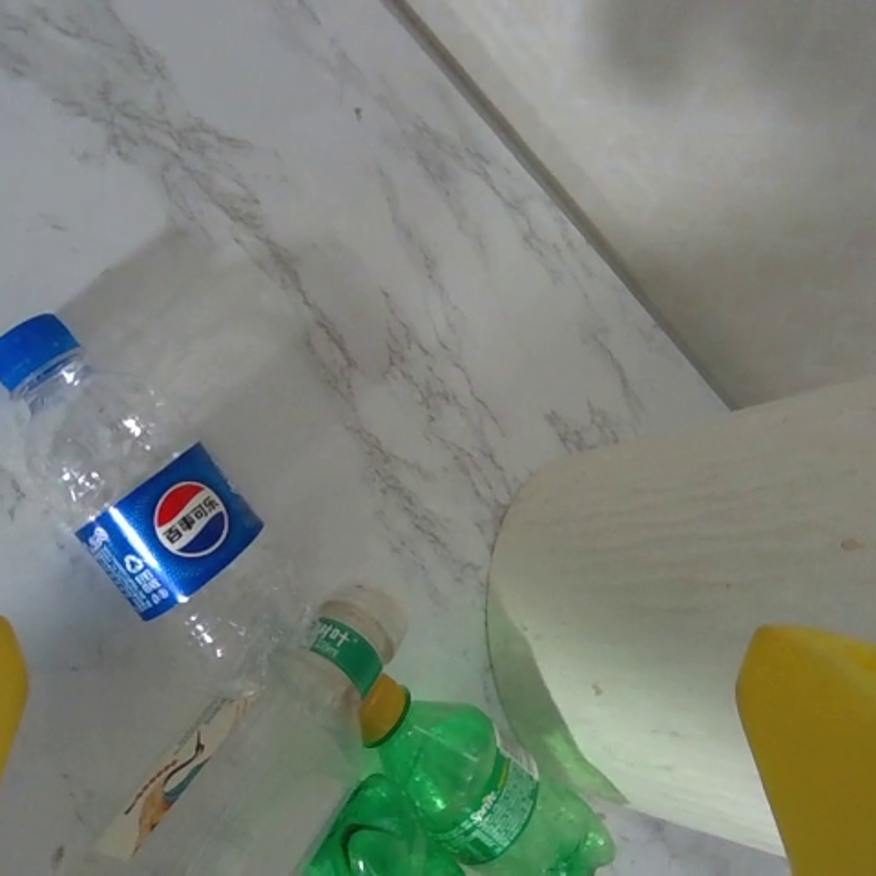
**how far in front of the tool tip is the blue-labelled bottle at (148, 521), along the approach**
12.9 cm

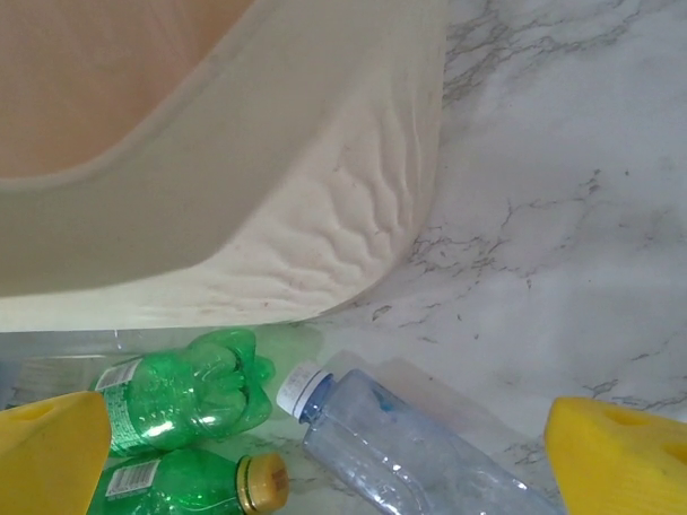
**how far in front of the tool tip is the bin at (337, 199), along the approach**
5.2 cm

